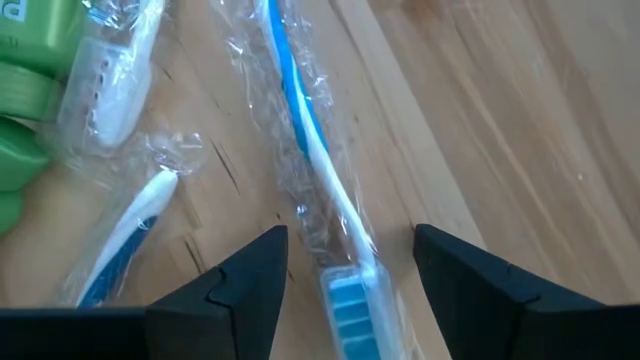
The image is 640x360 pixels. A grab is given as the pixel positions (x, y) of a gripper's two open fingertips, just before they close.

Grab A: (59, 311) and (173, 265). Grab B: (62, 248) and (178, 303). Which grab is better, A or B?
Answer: B

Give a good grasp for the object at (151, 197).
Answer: [[93, 209], [191, 250]]

